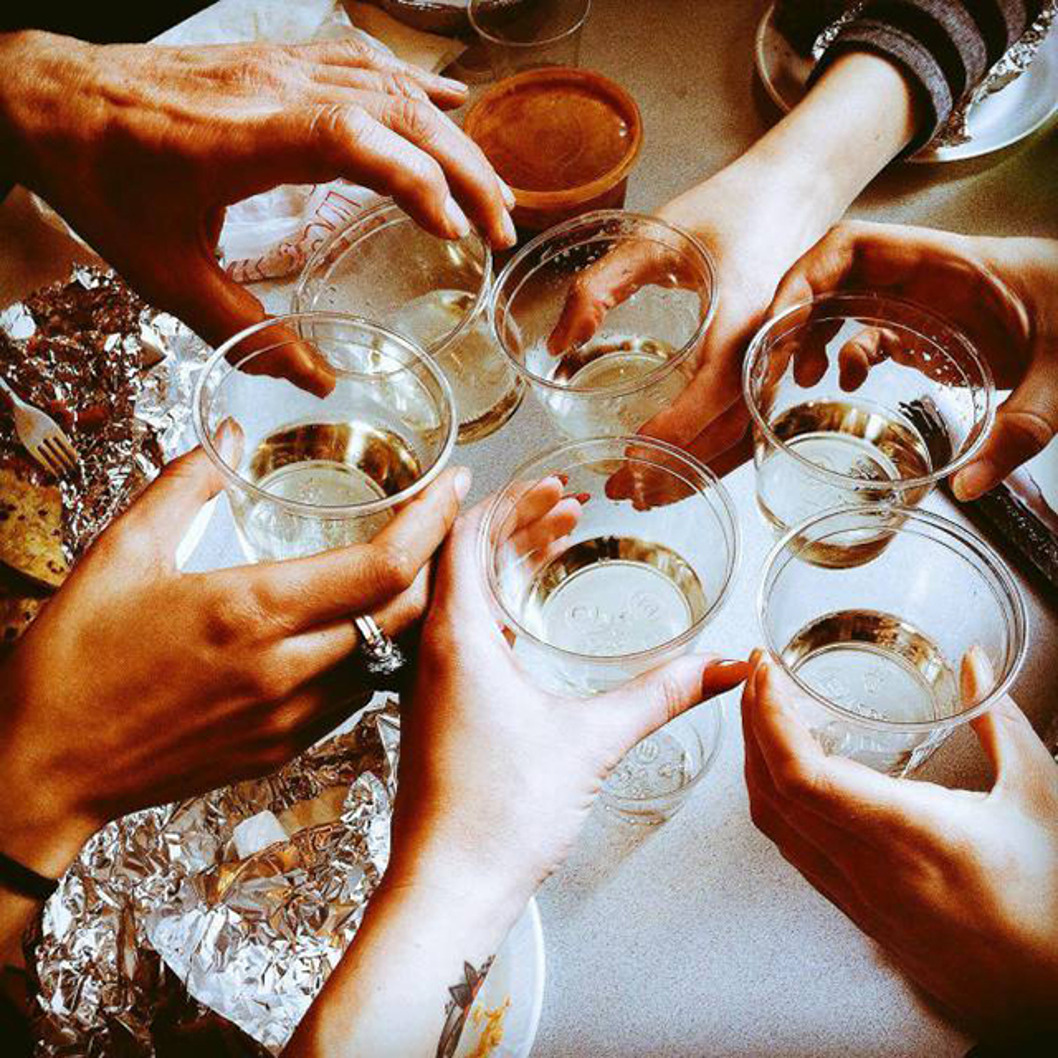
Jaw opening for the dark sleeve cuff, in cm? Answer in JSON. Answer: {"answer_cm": 7.8}
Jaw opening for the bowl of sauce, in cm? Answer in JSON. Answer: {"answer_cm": 9.6}
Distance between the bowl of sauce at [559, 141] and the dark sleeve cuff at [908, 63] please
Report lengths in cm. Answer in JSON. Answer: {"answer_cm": 20.2}
